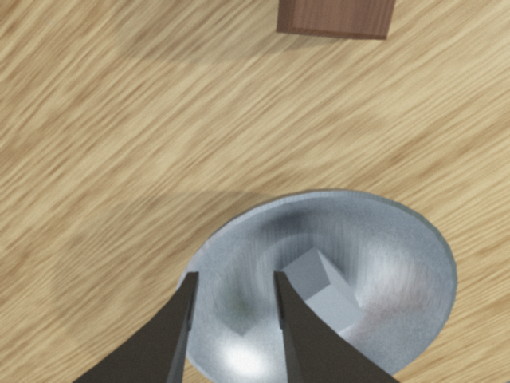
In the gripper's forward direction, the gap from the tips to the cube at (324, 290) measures 3.8cm.
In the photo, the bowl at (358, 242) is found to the right of the gripper.
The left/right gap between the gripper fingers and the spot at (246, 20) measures 0.7cm to the right.
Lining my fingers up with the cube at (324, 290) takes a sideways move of 5.0cm to the right.
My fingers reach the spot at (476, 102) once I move 14.0cm to the right, 5.4cm up and 7.9cm forward.
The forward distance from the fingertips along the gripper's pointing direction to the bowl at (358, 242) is 7.5cm.
